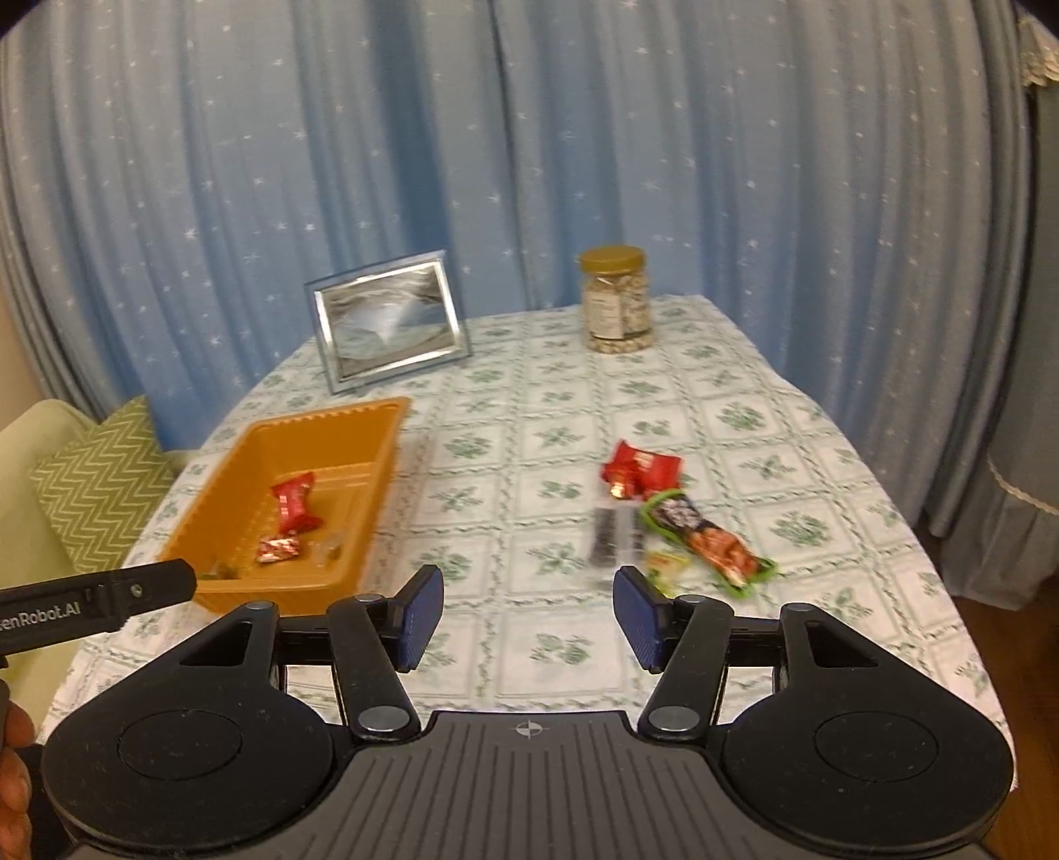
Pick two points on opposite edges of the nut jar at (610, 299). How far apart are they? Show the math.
Real size: about 9.2 cm
Edges: (582, 302), (648, 296)
Apparent size = sqrt((648 - 582)^2 + (302 - 296)^2) = 66 px
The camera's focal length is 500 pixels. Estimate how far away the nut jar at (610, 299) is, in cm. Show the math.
Depth = focal length * real size / apparent size = 500 * 9.2 / 66 = 69.7 cm
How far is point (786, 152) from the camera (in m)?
0.74
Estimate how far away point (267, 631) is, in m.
0.07
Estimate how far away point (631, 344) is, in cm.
66.6
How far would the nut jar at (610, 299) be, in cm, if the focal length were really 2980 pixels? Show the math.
Depth = focal length * real size / apparent size = 2980 * 9.2 / 66 = 415.4 cm
